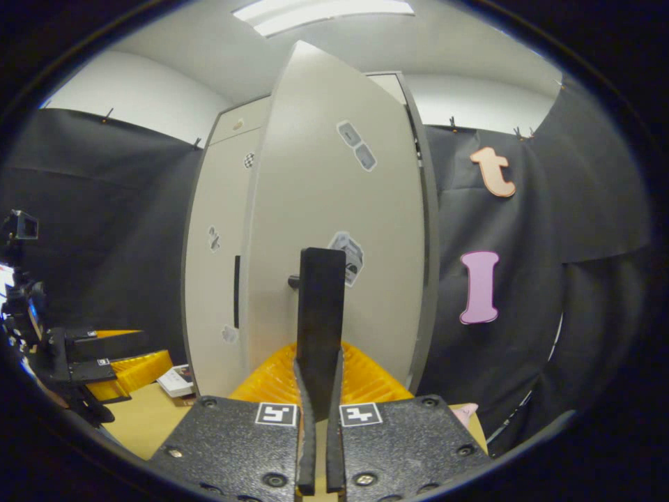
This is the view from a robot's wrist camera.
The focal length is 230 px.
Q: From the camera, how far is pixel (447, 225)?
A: 791 mm.
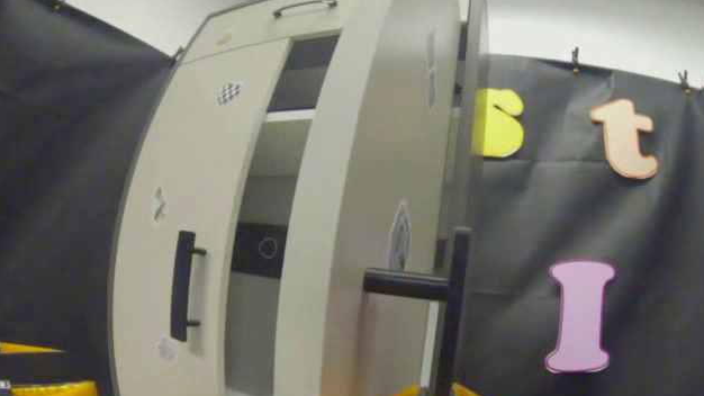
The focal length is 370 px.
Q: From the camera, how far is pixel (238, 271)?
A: 769 mm.
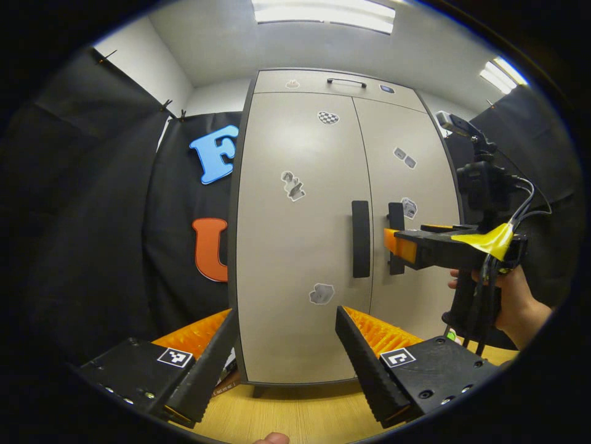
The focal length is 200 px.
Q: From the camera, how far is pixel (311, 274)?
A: 321 mm.
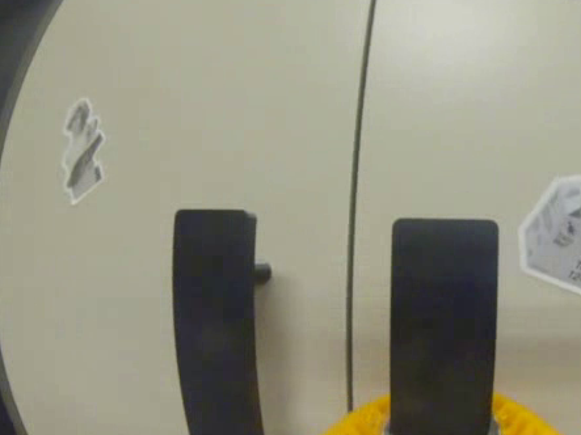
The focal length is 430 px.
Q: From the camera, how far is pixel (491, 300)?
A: 96 mm.
